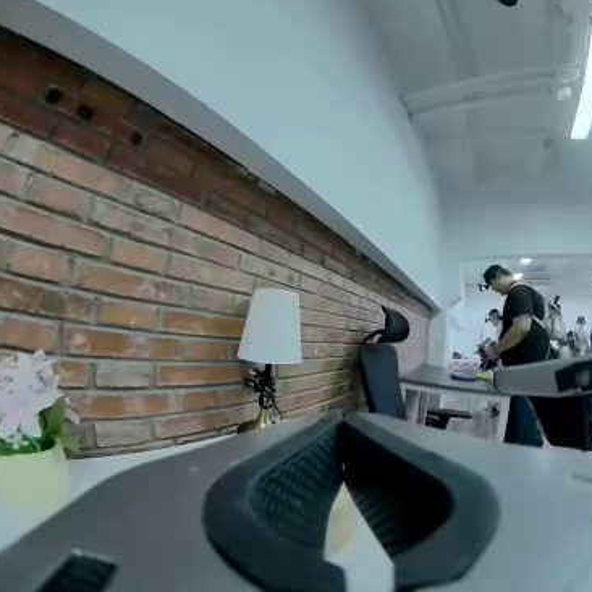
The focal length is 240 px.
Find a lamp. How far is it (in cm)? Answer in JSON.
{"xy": [270, 338], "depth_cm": 54.5}
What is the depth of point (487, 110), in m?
1.779
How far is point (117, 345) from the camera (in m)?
0.373
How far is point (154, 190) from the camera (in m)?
0.430
